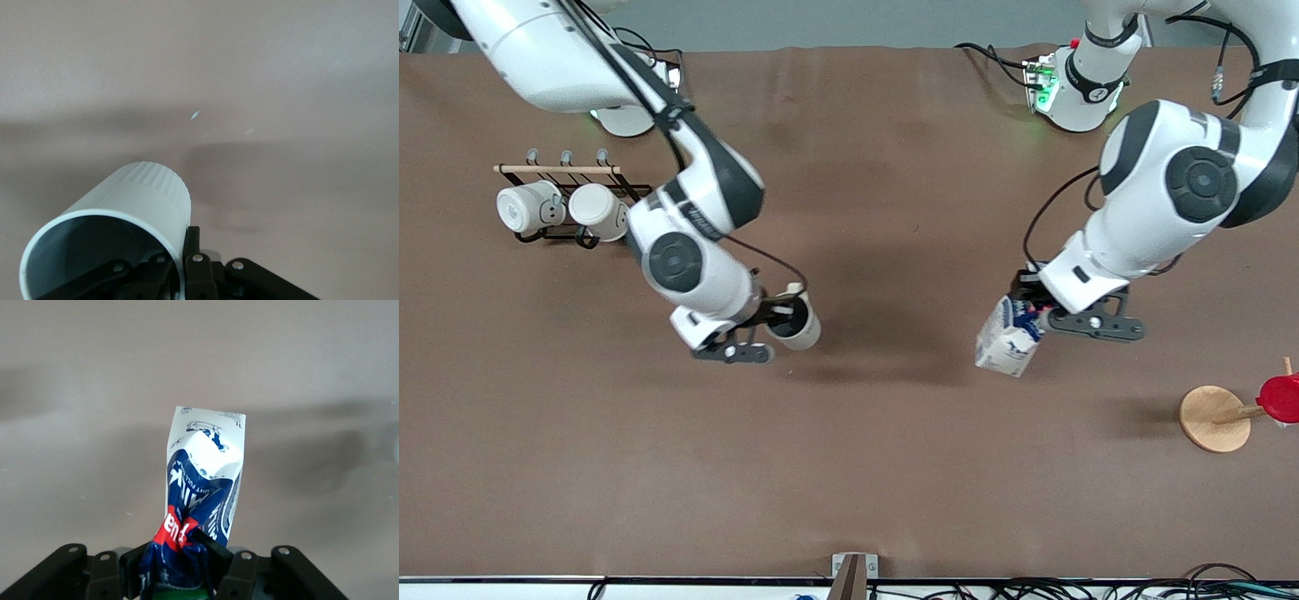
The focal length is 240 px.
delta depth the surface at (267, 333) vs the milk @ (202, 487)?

~9.7 in.

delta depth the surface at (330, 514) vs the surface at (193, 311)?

~3.3 in.

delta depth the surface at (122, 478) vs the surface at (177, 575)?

~11.8 in.

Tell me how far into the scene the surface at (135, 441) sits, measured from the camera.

~15.8 in.

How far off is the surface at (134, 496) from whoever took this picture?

~16.5 in.

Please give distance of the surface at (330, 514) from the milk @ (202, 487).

~16.3 in.

